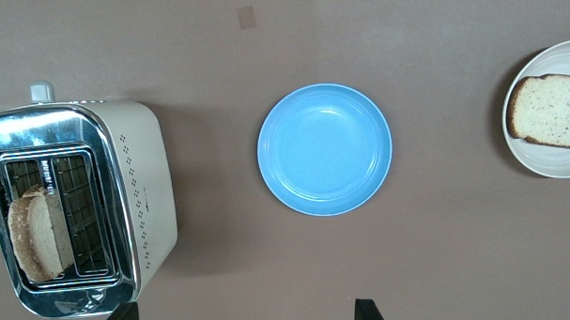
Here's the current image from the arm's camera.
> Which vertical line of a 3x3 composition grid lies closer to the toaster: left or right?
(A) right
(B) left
B
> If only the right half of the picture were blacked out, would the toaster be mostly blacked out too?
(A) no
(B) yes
A
